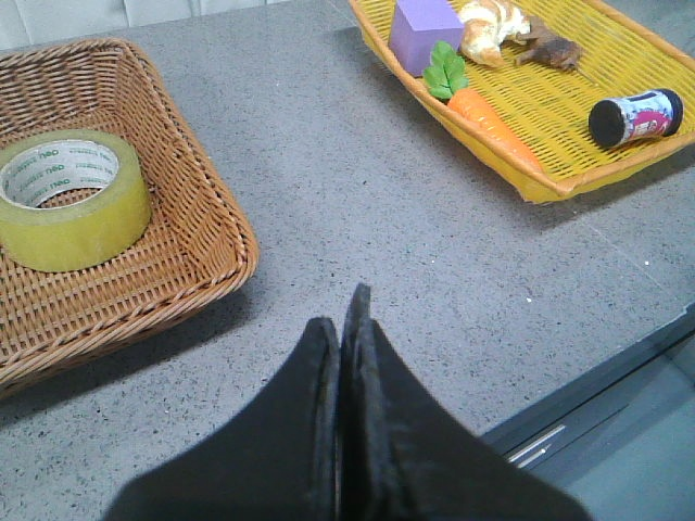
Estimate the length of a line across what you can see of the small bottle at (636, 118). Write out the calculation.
True size ~ 4.0 cm
Edges: (632, 96), (640, 137)
Apparent size = sqrt((640 - 632)**2 + (137 - 96)**2) = 42 px
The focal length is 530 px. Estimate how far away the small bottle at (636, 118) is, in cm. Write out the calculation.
Depth = focal length * true size / apparent size = 530 * 4.0 / 42 = 50.5 cm
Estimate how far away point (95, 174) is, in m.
0.439
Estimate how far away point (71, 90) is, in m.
0.519
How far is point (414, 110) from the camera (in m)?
0.590
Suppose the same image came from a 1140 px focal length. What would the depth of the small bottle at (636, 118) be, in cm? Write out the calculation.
Depth = focal length * true size / apparent size = 1140 * 4.0 / 42 = 108.6 cm
